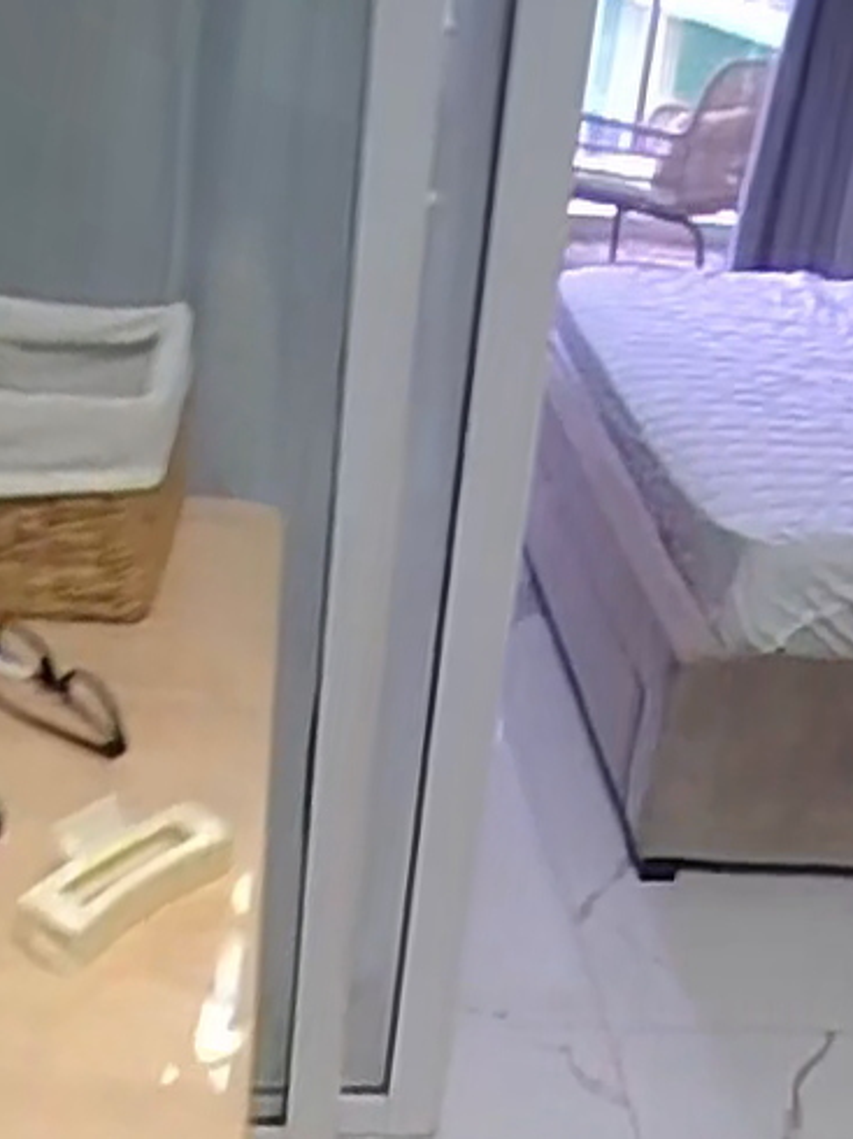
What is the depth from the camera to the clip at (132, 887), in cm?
68.3
